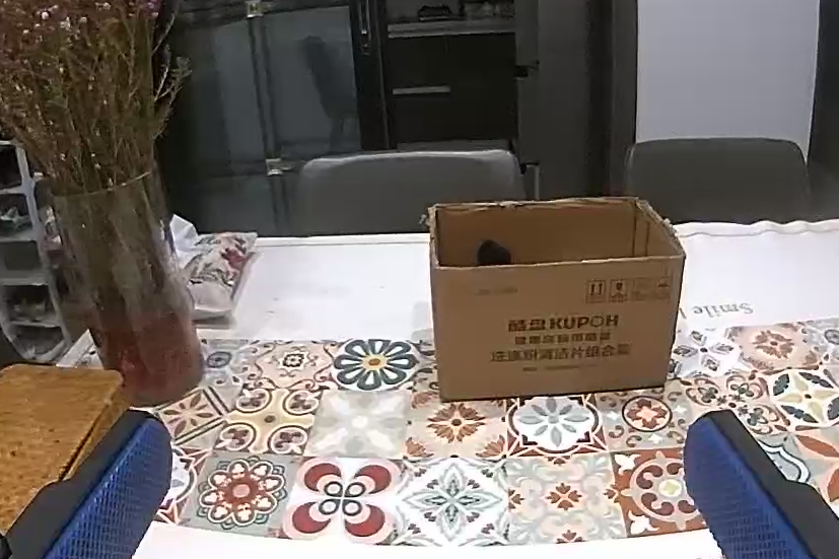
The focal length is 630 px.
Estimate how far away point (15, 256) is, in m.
1.757
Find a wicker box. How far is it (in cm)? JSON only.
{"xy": [37, 420], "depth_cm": 44.3}
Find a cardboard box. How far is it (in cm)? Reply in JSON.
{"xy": [583, 306], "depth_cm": 54.8}
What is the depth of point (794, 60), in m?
1.557
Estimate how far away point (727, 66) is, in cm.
158.9
